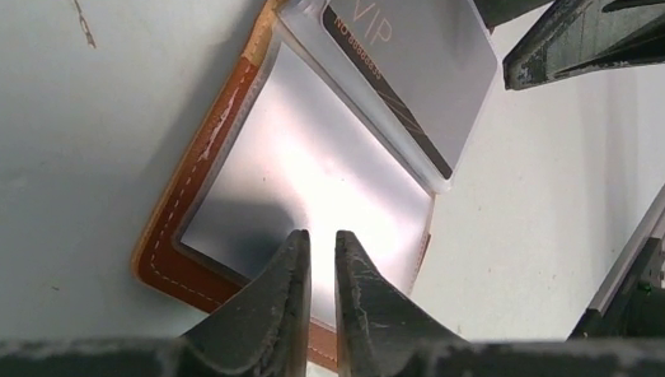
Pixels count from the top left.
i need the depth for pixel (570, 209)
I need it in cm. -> 34.7 centimeters from the camera.
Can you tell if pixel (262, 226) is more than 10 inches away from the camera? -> no
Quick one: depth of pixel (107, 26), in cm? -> Its depth is about 11.3 centimeters.
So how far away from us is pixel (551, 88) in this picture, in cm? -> The depth is 30.7 centimeters.
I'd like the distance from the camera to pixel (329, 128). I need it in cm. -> Pixel (329, 128) sits about 15.6 centimeters away.
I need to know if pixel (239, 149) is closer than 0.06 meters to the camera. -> no
